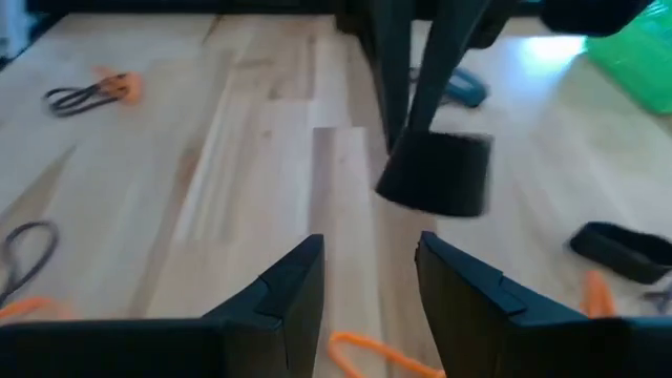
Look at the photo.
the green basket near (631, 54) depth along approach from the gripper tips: 25 cm
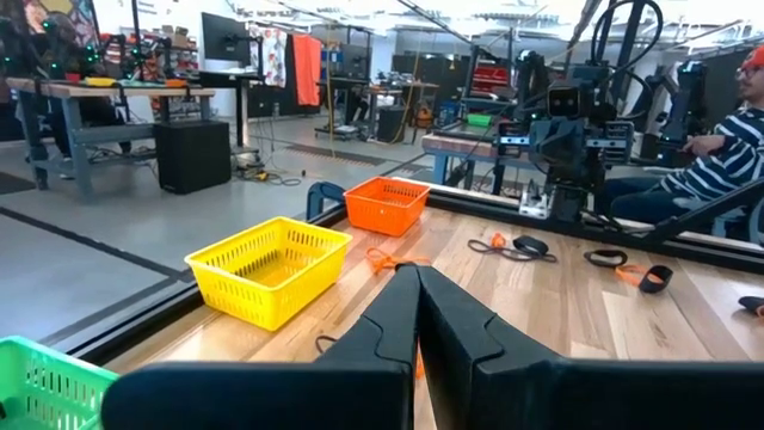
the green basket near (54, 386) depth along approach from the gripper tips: 10 cm
